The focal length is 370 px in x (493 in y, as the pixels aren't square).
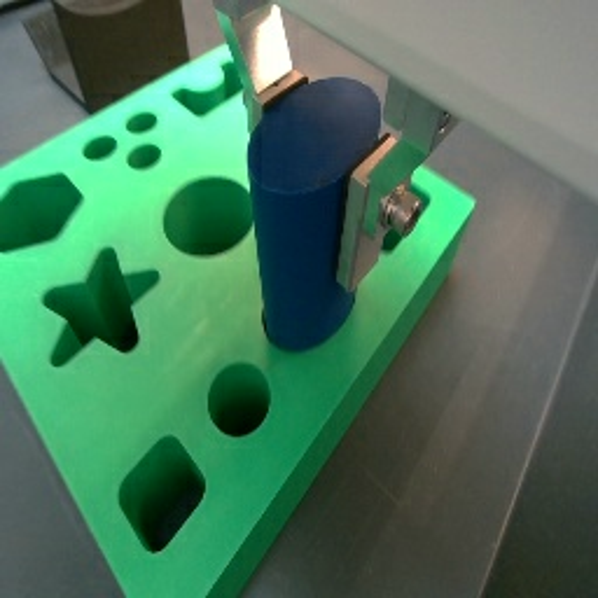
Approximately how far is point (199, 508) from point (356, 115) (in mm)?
121

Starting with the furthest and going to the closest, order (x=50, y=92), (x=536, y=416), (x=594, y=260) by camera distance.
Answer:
(x=50, y=92), (x=594, y=260), (x=536, y=416)

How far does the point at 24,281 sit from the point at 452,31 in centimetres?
20.4

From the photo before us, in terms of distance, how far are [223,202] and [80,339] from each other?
0.342 ft

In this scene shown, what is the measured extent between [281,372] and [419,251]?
0.313 feet

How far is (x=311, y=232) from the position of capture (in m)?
0.121

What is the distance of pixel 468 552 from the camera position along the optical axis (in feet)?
0.573

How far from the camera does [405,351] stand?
0.748 feet

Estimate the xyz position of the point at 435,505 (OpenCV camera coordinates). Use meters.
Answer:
(0.073, 0.078, 0.184)

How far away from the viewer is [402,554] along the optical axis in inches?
6.82

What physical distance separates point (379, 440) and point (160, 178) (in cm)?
17.4

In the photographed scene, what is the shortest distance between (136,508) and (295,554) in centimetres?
7.4

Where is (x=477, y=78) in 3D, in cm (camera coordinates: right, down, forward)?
(3.2, -2.9, 6.2)

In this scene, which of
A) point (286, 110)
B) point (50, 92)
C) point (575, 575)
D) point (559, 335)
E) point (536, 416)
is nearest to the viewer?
point (286, 110)

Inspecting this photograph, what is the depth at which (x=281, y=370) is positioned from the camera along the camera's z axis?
164mm

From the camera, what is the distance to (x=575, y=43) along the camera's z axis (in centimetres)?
5.2

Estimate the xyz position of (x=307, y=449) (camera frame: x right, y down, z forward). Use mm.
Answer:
(6, 45, 147)

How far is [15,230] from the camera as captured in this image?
226 mm

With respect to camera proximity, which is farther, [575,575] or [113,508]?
[575,575]

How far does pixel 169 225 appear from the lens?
218 millimetres

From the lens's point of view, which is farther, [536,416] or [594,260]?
[594,260]

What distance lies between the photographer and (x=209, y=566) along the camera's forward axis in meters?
0.125
